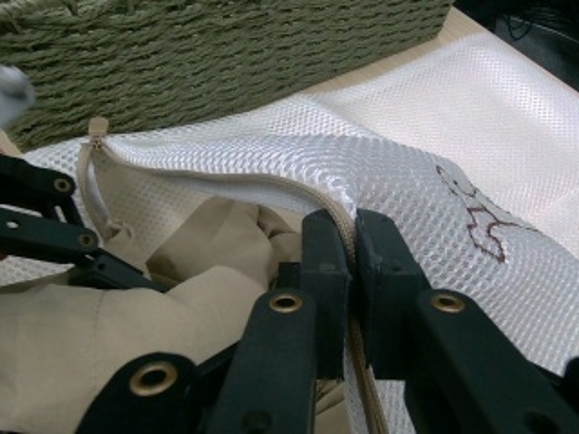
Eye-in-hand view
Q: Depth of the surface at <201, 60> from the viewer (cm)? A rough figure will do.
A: 26
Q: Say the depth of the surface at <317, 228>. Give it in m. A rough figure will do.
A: 0.10
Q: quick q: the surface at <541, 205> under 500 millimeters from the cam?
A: yep
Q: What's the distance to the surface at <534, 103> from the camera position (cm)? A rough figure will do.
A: 33
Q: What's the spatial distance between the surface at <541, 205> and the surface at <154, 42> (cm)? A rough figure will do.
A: 28
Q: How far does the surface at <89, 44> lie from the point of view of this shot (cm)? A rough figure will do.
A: 21
